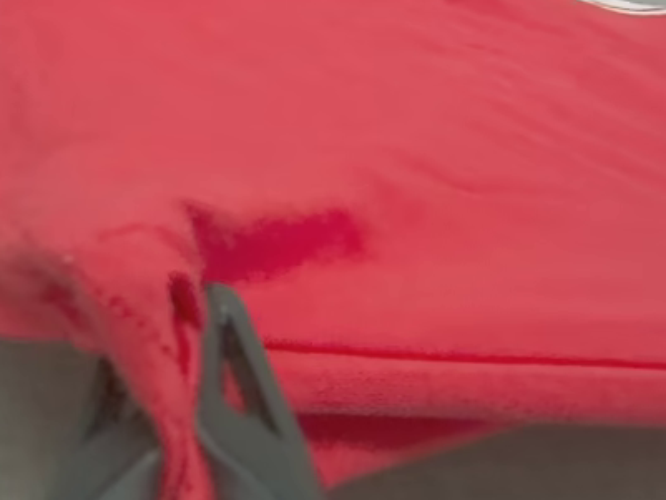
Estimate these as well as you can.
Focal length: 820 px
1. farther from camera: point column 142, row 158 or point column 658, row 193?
point column 658, row 193
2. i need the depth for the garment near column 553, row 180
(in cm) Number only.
24.8
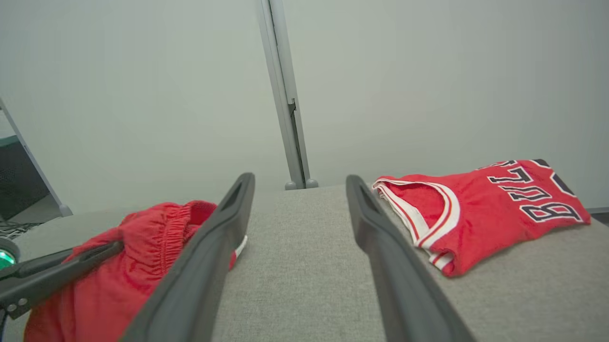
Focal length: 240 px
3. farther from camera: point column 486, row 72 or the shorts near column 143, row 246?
point column 486, row 72
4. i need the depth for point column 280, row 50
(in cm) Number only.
61.1
